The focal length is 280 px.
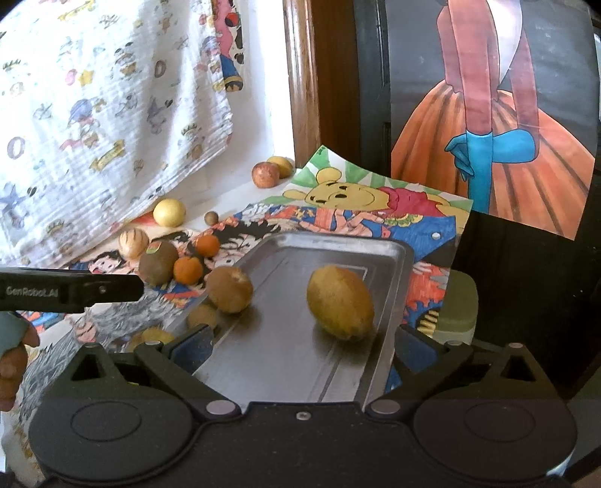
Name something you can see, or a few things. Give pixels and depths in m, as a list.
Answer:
- brown round fruit (230, 289): 0.262 m
- tray (398, 255): 0.320 m
- yellow-orange mango (340, 302): 0.216 m

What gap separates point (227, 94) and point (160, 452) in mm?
617

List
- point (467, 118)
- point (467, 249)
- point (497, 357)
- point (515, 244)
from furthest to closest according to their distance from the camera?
point (467, 249) > point (515, 244) > point (467, 118) > point (497, 357)

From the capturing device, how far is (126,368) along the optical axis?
7.1 cm

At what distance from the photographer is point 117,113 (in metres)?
0.336

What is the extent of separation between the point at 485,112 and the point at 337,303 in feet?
2.165

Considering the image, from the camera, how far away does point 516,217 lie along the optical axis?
1.946 ft

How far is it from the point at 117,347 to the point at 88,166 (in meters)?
0.298

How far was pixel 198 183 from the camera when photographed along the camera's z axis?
553 millimetres

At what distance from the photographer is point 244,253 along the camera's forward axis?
0.386 metres

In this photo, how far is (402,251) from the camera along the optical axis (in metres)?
0.317

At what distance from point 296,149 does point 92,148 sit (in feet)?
1.553

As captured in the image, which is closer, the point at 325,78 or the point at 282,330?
the point at 282,330

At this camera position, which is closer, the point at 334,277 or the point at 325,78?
the point at 334,277

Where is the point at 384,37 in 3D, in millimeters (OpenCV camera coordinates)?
(220, -604, 565)

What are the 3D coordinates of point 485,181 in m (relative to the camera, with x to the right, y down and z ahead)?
(0.480, -0.204, 0.609)

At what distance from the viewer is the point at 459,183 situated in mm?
661

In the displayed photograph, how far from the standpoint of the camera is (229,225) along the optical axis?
0.461 metres
